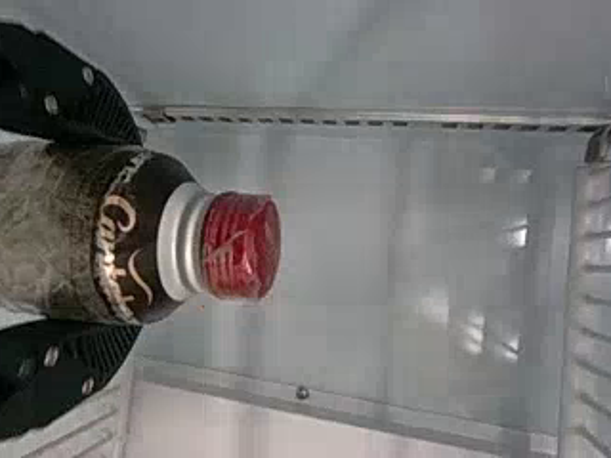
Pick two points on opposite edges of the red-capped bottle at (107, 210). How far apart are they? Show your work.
Actual size ≈ 6.3 cm
Endpoints: (100, 321), (111, 148)
Apparent size = √((111 - 100)² + (321 - 148)²) = 173 px
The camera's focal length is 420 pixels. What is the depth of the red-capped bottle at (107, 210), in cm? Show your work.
Depth = focal length · actual size / apparent size = 420 · 6.3 / 173 = 15.3 cm
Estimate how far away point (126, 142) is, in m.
0.17
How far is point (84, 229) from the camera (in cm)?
13.9
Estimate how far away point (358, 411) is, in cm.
27.2
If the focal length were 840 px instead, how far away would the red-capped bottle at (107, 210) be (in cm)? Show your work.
Depth = focal length · actual size / apparent size = 840 · 6.3 / 173 = 30.6 cm
